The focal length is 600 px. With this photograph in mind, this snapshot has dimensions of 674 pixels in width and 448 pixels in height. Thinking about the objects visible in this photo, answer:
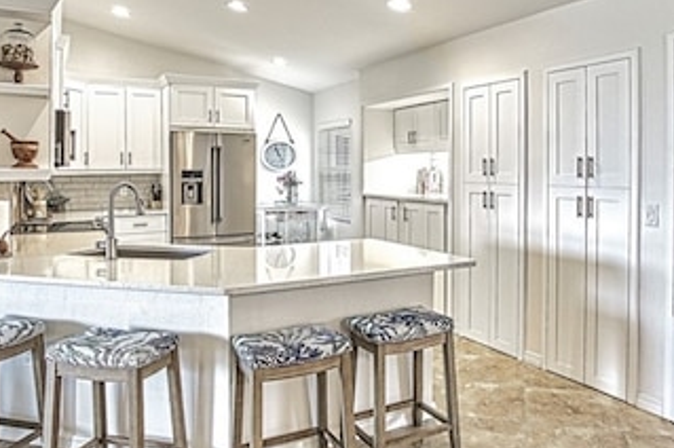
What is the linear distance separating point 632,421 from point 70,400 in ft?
9.28

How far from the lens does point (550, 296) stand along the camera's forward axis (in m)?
3.94

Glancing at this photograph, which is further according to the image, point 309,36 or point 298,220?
point 298,220

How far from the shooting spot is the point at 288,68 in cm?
683

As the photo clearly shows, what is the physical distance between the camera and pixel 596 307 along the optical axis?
3.58 metres

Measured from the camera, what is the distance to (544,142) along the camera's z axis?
3894 millimetres

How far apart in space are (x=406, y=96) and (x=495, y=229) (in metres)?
1.70

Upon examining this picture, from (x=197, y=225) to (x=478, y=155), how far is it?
3.14 meters

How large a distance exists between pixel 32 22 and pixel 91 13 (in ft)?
8.53

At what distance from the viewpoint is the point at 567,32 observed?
144 inches

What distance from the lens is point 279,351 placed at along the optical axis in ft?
7.84

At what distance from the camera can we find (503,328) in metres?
4.40

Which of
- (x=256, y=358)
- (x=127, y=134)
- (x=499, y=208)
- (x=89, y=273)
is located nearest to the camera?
(x=256, y=358)

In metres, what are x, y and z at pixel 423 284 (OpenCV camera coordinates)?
(0.45, 0.30, 3.06)

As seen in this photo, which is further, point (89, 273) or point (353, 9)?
point (353, 9)

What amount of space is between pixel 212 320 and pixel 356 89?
4.42 m

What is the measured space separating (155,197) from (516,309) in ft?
13.7

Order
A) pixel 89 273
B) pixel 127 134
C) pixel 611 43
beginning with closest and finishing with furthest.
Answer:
1. pixel 89 273
2. pixel 611 43
3. pixel 127 134

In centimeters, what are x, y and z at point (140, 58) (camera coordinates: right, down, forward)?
(-217, -188, 678)

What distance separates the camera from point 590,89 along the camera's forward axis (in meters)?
3.50

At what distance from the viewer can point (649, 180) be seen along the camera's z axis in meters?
3.18

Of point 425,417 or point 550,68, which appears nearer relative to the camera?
point 425,417

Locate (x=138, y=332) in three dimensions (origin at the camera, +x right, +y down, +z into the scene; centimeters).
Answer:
(-82, 44, 265)
